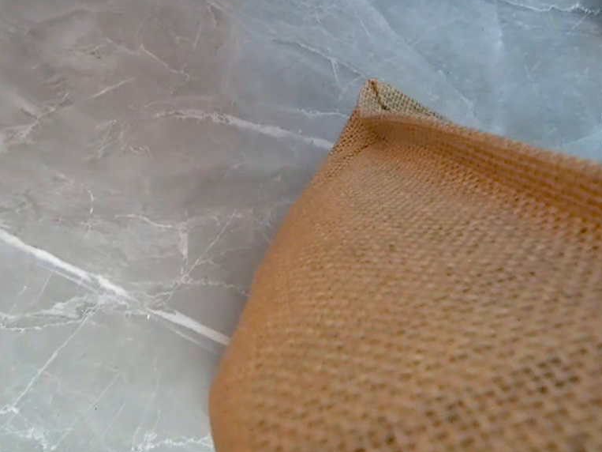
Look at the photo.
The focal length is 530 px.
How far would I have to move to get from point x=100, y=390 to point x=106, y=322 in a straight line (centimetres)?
Approx. 3.4 centimetres.
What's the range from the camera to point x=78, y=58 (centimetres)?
Approx. 32.3 centimetres.
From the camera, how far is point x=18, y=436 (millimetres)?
Approx. 282 millimetres.
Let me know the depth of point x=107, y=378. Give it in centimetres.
Approx. 29.3 centimetres.
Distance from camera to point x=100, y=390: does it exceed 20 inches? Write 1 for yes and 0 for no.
0
